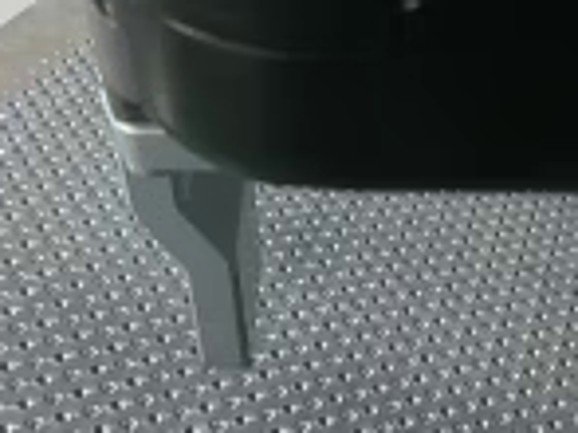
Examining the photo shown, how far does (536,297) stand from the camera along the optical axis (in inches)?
29.95

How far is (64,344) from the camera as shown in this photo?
636mm

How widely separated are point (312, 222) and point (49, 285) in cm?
18.6

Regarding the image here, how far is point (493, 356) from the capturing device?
0.70 metres

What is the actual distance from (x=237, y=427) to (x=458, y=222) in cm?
27.4

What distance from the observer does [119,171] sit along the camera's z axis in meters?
0.79

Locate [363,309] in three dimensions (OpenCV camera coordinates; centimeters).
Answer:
(4.5, 5.6, 71.4)

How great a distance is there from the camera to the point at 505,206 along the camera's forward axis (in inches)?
33.38

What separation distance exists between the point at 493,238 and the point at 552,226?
5.4 cm

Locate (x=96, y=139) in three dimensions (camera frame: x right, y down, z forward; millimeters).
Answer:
(-128, -51, 811)

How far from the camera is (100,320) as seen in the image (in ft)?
2.16

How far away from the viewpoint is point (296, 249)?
0.75 metres

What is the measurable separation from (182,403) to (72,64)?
0.36m

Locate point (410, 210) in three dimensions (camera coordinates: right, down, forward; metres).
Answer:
(0.084, -0.004, 0.819)

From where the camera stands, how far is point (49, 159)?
781 mm

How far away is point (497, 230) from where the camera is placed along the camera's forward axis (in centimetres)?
81.9
